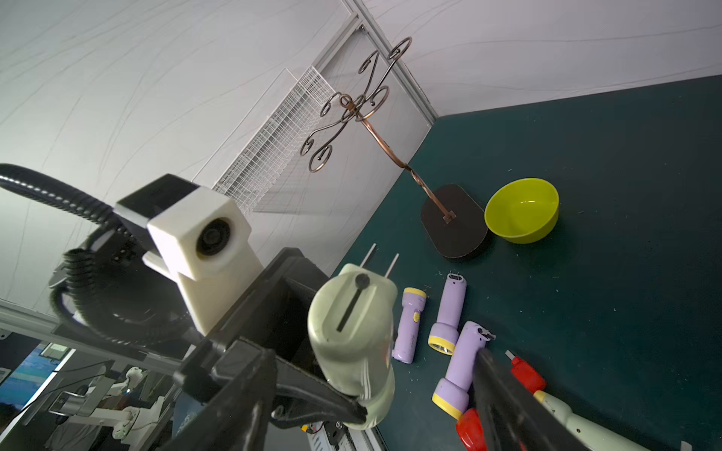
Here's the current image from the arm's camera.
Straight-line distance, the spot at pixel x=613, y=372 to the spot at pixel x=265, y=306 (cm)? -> 37.9
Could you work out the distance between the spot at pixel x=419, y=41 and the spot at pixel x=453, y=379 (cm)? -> 76.4
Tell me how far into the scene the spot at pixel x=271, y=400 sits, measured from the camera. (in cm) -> 9.3
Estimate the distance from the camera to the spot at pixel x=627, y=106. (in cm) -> 45.4
